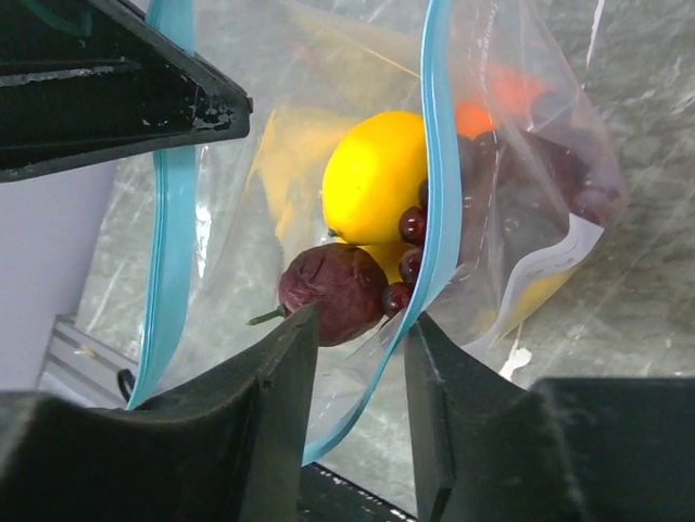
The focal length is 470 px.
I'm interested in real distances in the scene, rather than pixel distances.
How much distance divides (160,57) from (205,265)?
35.8cm

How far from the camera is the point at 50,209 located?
1.851ft

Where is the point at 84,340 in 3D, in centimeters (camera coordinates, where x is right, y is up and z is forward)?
(-30.6, -9.3, 56.9)

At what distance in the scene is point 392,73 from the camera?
391mm

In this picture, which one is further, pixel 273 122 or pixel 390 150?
pixel 273 122

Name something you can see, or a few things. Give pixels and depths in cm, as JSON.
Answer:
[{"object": "dark reddish-brown fruit", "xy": [335, 291], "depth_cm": 23.5}, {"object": "yellow fruit", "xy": [376, 175], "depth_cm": 24.3}]

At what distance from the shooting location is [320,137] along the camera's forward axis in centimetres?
42.1

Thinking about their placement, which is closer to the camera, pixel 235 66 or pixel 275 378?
pixel 275 378

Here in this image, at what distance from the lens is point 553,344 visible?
294mm

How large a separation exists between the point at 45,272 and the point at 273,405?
592mm

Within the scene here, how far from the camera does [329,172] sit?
0.261 meters

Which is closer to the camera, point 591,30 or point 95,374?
point 591,30

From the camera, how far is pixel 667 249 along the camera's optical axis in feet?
0.874

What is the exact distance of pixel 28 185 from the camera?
542 millimetres

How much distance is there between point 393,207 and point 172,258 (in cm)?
12.1

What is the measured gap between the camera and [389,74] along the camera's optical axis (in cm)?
39.3

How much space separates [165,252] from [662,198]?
277 mm

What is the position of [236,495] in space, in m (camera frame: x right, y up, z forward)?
(-0.017, -0.035, 0.071)
